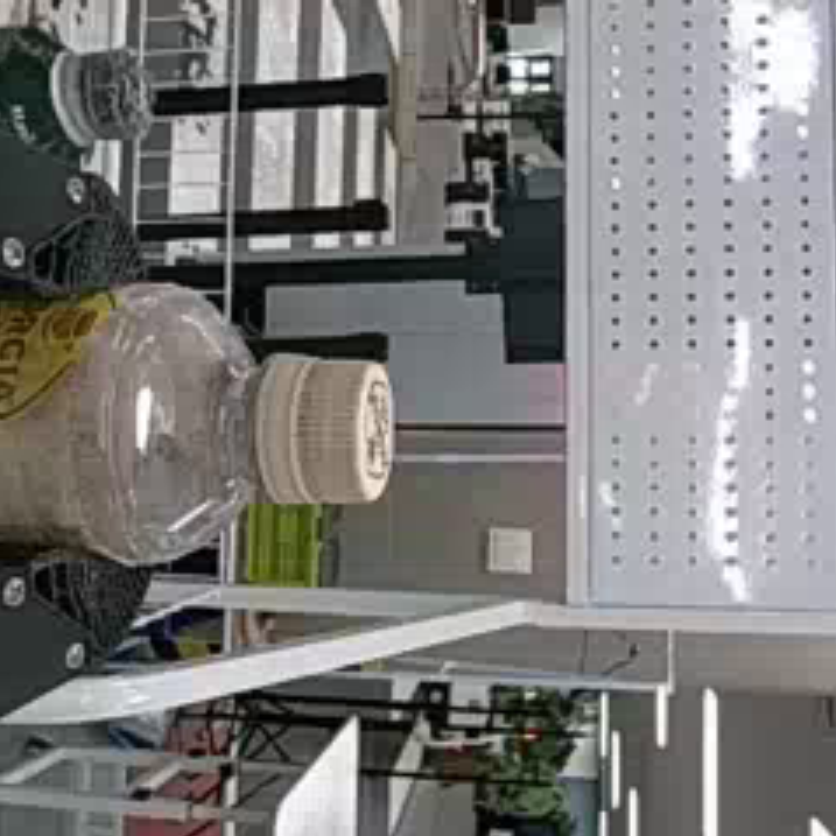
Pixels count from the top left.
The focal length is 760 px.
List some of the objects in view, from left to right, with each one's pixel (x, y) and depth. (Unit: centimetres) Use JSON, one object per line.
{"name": "green plastic crate", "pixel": [281, 540], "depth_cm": 191.2}
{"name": "black metal stand", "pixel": [358, 344], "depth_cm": 178.4}
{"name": "black metal stand", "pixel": [369, 215], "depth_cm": 177.9}

